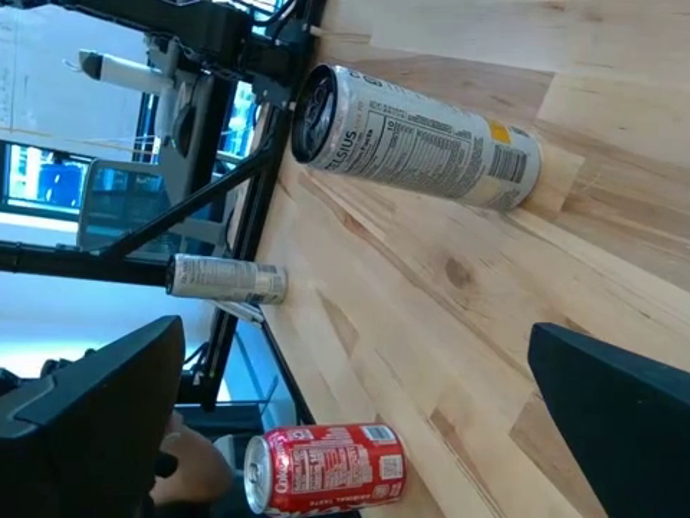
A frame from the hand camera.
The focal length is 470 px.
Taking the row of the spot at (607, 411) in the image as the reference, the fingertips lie above it.
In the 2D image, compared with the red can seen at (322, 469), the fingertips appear higher.
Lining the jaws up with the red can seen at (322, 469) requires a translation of 0.4 in left and 8.4 in down.
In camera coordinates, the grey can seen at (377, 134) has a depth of 9.8 in.
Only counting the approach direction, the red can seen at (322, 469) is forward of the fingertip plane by 6.9 in.
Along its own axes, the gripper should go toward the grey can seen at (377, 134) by 0.7 in right and 1.2 in up.
